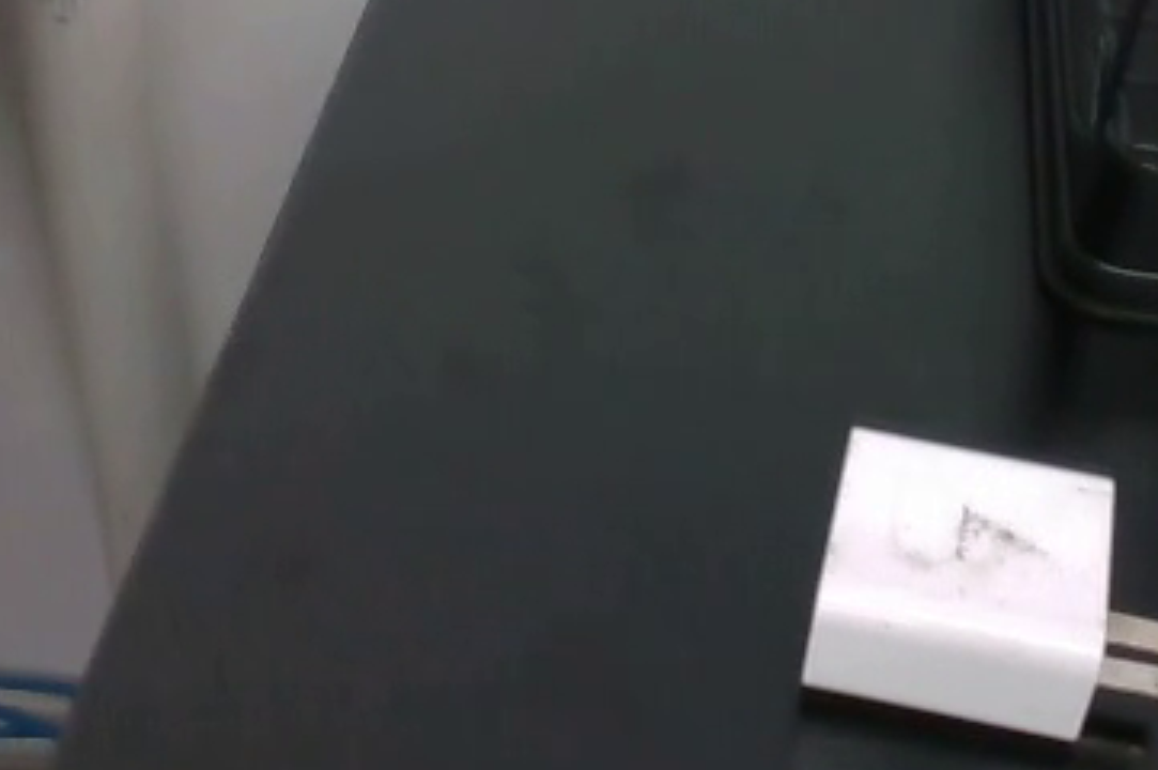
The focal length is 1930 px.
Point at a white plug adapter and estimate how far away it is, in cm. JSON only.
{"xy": [963, 585], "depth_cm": 35.7}
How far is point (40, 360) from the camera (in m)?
0.88
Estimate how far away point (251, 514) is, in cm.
38.3
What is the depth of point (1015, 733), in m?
0.36
